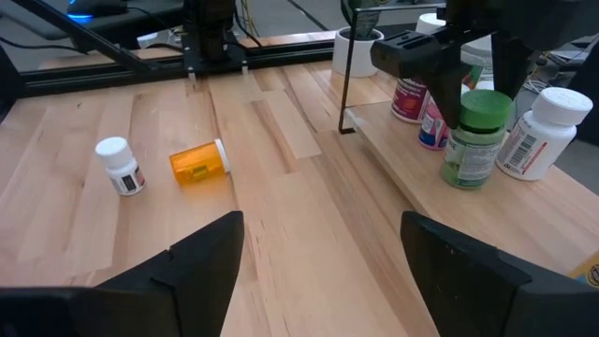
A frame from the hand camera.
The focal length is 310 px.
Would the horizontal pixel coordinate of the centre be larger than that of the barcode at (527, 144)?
No.
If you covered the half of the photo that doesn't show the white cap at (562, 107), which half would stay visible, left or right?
Right.
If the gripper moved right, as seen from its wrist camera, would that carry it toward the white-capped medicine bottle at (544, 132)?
Yes.
